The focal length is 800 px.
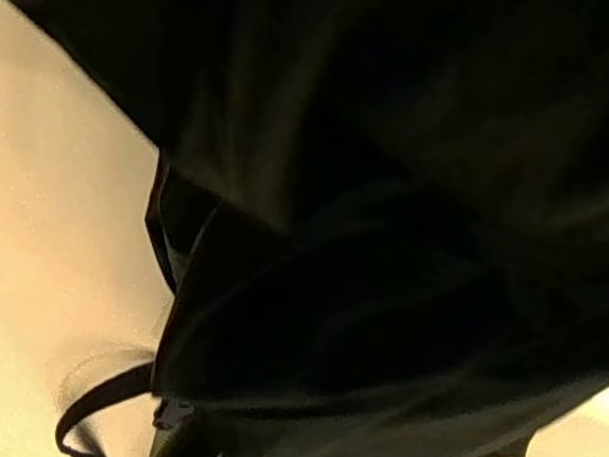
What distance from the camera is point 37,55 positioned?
150 mm

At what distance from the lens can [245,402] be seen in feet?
0.309

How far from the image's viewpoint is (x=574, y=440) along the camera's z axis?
173 millimetres

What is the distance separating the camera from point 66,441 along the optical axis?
20.5 centimetres

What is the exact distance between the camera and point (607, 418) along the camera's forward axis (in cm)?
17.1

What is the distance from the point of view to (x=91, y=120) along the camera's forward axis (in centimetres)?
15.5

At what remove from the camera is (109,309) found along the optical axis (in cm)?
17.9
